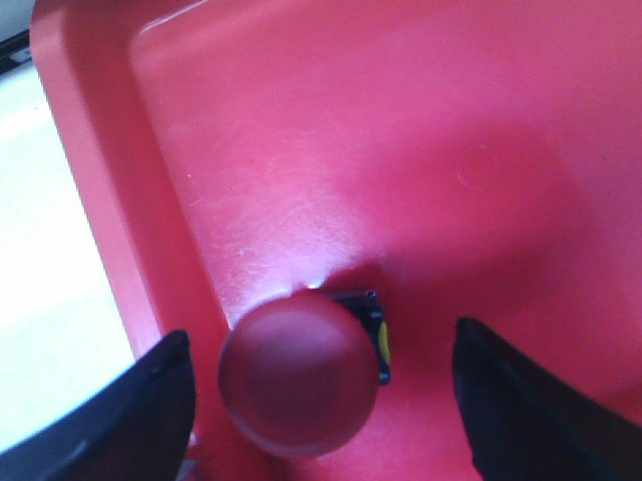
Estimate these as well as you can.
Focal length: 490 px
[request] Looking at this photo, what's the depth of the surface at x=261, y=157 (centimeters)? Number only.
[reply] 18
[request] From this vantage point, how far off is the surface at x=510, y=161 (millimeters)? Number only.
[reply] 166
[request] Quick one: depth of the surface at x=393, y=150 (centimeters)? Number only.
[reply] 17
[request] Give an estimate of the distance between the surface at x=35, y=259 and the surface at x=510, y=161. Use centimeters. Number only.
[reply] 18
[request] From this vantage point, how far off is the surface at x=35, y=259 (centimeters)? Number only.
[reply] 20
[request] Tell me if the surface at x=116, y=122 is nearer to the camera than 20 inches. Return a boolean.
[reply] True
